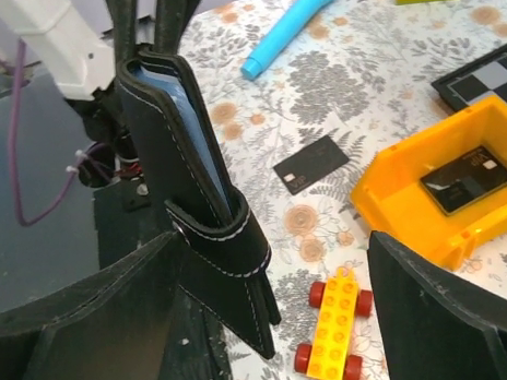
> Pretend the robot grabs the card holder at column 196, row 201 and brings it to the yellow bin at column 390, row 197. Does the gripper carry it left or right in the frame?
right
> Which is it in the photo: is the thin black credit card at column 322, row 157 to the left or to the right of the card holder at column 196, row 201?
right
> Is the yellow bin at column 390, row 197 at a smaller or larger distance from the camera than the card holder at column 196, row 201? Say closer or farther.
farther
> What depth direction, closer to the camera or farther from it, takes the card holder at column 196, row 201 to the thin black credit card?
farther
